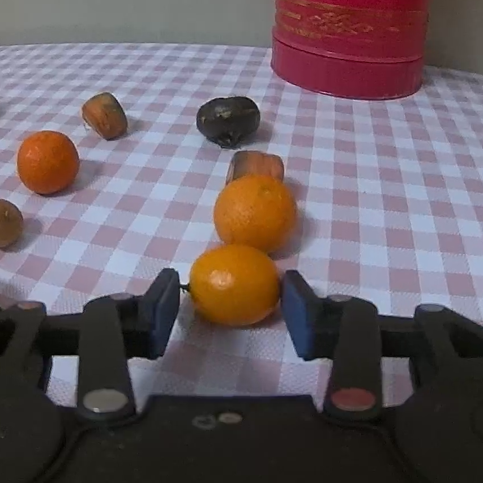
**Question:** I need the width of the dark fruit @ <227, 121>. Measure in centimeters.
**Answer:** 3.8 centimeters

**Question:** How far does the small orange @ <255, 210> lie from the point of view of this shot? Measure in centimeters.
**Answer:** 18.1 centimeters

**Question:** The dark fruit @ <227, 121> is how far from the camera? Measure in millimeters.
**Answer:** 265 millimeters

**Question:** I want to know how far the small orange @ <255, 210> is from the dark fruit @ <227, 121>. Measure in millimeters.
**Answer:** 98 millimeters

